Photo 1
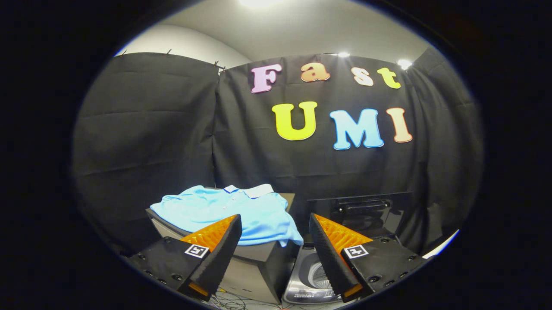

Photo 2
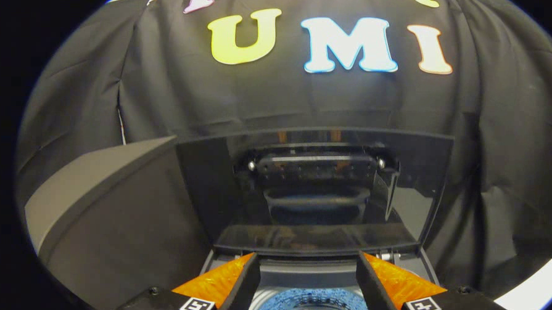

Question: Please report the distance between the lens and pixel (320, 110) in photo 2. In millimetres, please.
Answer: ~724 mm

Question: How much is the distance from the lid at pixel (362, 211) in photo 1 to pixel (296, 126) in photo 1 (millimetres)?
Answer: ~760 mm

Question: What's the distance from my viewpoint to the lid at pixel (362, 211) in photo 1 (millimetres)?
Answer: ~341 mm

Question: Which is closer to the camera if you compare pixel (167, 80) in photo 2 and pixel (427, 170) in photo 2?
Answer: Pixel (427, 170) in photo 2

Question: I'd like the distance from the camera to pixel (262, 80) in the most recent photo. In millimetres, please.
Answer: ~740 mm

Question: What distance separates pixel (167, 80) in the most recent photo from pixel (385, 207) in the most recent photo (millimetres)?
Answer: ~951 mm

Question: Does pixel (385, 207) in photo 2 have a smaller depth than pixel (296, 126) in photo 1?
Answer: Yep

